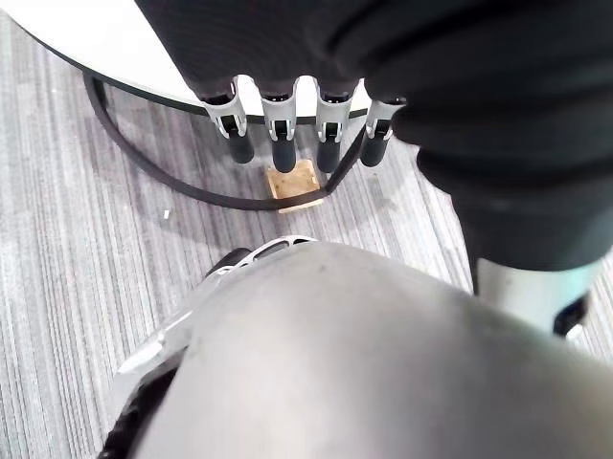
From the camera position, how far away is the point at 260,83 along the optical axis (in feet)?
0.299

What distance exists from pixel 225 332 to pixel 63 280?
1.841ft

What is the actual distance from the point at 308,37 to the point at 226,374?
0.125 metres

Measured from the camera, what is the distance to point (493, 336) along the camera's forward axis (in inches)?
4.36

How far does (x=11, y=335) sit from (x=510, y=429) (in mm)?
728

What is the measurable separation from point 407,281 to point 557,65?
11.3 cm

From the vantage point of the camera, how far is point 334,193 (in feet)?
2.083

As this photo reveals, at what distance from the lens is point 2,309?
504mm

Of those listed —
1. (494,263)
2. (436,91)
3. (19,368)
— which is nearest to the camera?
(436,91)

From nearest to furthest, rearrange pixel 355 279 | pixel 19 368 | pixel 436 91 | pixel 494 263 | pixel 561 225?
1. pixel 436 91
2. pixel 561 225
3. pixel 494 263
4. pixel 355 279
5. pixel 19 368

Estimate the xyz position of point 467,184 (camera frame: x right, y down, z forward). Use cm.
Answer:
(3.7, -1.3, 7.1)

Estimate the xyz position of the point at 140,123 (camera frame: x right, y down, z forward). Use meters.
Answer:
(-0.357, -0.234, 0.592)

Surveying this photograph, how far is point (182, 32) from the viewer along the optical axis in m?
0.070

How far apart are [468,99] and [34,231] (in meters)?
0.727

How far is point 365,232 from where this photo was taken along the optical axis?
633 mm

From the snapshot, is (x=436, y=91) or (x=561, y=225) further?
(x=561, y=225)

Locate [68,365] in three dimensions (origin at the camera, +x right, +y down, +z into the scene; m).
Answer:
(-0.432, 0.223, 0.506)

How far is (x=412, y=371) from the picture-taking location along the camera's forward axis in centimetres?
10.4

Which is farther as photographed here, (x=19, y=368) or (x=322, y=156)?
(x=19, y=368)

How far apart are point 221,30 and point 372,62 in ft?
0.122

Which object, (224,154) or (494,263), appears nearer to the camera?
(494,263)

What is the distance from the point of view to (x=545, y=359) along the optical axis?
10.2 cm

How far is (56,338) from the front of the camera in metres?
0.511
